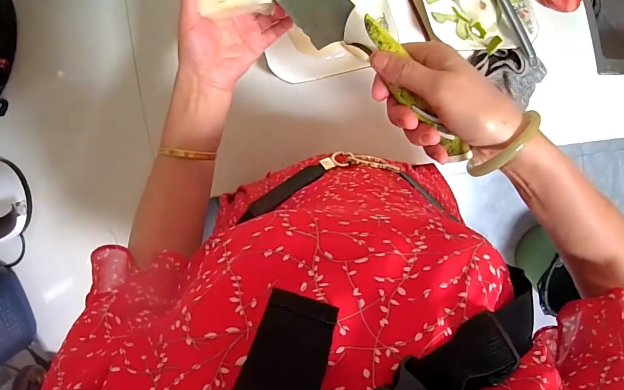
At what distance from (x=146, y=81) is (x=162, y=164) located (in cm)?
28.1

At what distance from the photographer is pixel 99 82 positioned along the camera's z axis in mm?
546

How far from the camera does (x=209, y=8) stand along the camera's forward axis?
0.299 meters

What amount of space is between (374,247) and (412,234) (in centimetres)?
2.7

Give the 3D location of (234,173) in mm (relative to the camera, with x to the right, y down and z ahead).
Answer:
(-113, -32, 568)

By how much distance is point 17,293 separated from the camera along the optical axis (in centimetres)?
58.5

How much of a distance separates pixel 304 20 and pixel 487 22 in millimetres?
376

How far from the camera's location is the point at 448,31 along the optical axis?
50.9 centimetres

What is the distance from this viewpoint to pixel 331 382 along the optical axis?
0.155m

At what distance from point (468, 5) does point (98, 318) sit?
23.43 inches

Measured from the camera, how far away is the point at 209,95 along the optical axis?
34.6cm

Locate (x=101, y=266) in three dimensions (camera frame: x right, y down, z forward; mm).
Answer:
(-173, 60, 285)

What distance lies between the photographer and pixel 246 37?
0.354m

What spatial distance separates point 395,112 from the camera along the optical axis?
266 millimetres

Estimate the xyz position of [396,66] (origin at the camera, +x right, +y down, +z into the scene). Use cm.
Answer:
(5.7, -8.4, 24.2)

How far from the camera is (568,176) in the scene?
0.750ft
